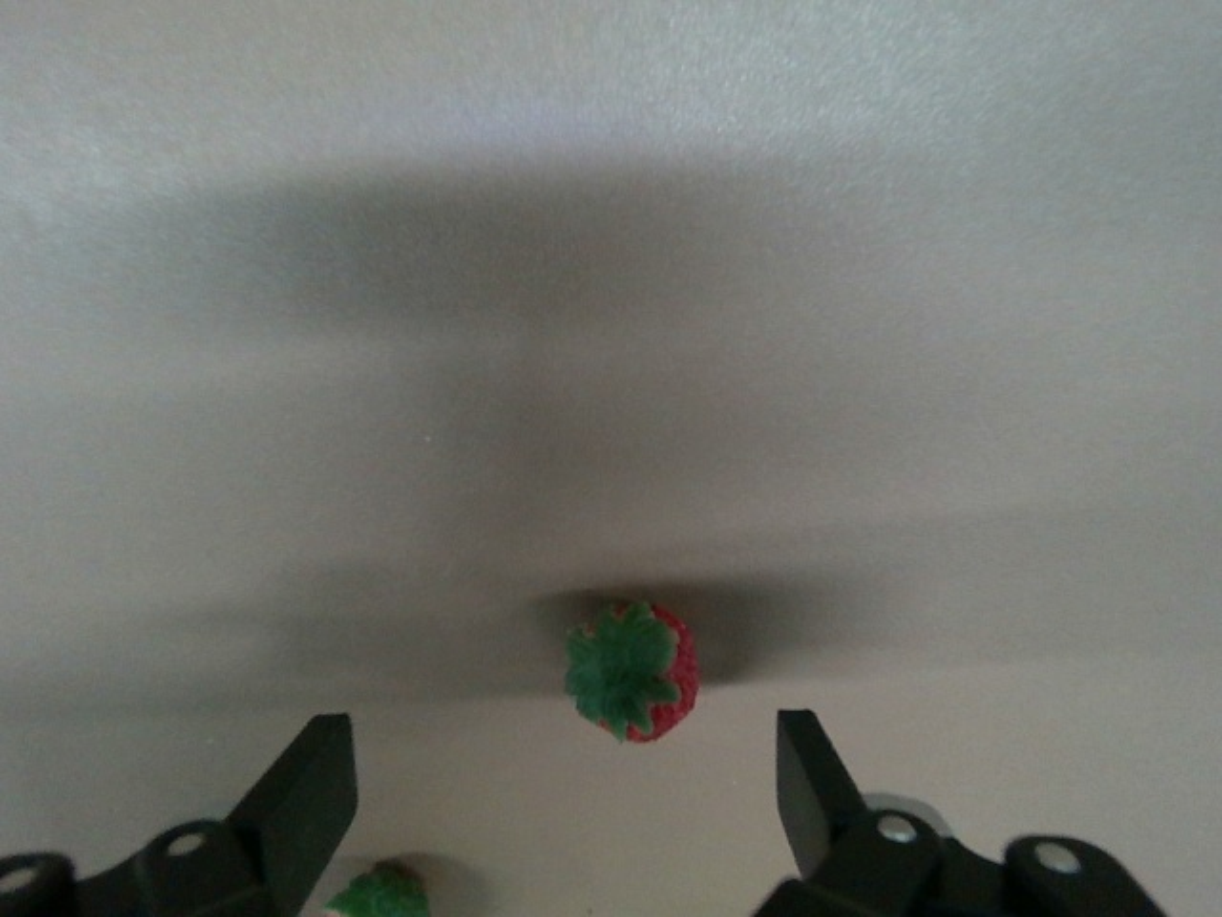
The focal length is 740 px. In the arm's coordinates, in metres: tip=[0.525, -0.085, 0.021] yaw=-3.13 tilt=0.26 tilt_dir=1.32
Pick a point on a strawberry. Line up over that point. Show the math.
Strawberry: at (634, 677)
Where the gripper would land: (574, 687)
Offset right in the picture ≈ 0.015 m
Offset up in the picture ≈ 0.005 m
Picture right, in the arm's axes = (cos(yaw), sin(yaw)) = (cos(-3.13), sin(-3.13)) = (-1.000, -0.012)
Picture up, in the arm's axes = (-sin(yaw), cos(yaw)) = (0.012, -1.000)
Move = offset right × picture right + offset up × picture up = 0.015 × (-1.000, -0.012) + 0.005 × (0.012, -1.000) = (-0.015, -0.005) m
Goal = tip + move = (0.525, -0.085) + (-0.015, -0.005) = (0.510, -0.090) m
Distance to move = √((-0.015)² + (-0.005)²) = 0.016 m
Lined up to begin with (within 0.02 m)? 0.016 < 0.02, so yes
